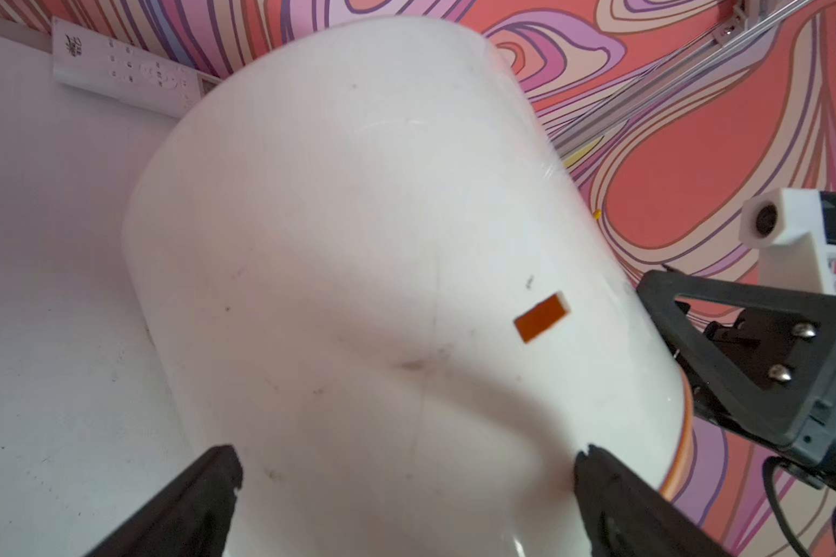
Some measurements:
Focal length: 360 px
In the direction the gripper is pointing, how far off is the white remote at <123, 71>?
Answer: Close to 25.6 cm.
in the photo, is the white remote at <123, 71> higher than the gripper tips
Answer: Yes.
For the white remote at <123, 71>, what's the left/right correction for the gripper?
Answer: 22.1 cm to the left, approximately.
